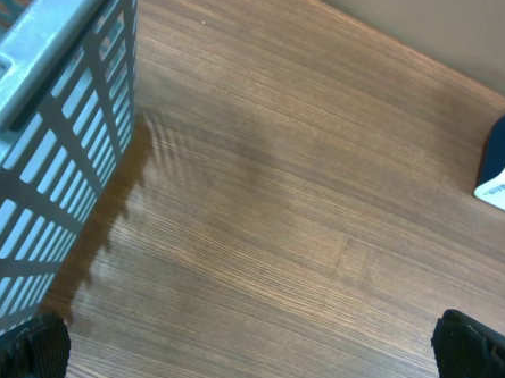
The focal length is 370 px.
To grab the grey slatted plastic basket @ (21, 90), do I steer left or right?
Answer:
Left
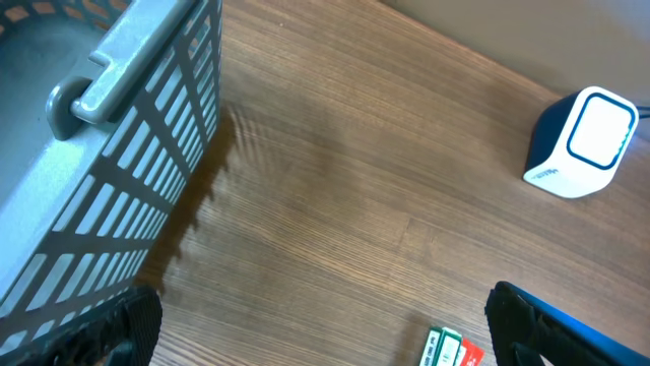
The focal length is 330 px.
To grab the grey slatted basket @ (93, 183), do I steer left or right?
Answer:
Left
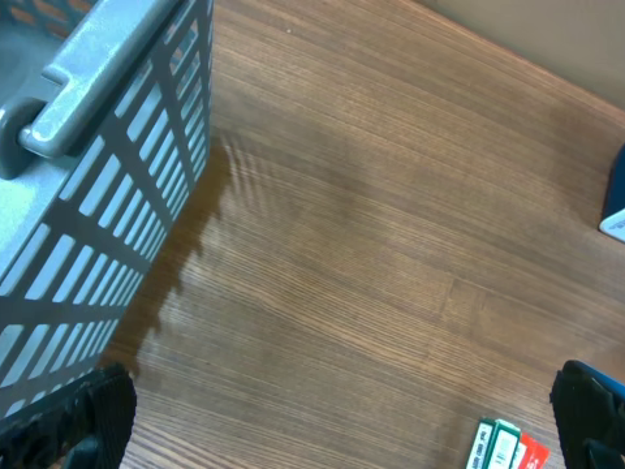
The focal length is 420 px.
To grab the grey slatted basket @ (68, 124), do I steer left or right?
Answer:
Left
